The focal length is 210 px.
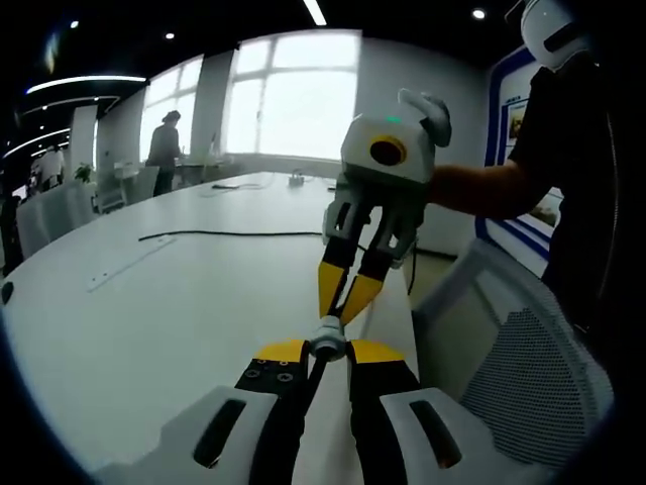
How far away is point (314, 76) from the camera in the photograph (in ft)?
6.33

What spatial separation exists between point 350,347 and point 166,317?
0.29 metres

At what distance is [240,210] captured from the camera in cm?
75.5

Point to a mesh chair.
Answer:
(526, 369)

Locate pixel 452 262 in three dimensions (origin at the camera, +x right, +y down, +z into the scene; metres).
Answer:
(1.600, 0.221, 2.374)

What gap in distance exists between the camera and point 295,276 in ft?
1.31

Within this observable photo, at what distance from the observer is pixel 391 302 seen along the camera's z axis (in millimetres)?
351

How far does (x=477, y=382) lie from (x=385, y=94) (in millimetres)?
2524

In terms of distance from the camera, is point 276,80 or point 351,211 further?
point 276,80

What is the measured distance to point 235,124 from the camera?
2.35 m

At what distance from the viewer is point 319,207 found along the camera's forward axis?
35.29 inches

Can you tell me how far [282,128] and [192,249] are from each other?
231.5cm

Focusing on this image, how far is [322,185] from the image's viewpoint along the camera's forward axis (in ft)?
4.83

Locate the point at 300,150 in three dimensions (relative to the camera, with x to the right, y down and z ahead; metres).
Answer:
(-0.309, -1.112, 2.330)

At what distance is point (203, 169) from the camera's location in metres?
2.31

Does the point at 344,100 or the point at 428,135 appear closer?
the point at 428,135

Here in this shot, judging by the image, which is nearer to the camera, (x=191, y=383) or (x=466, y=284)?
(x=191, y=383)

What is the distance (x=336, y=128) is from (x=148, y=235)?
219.7 centimetres
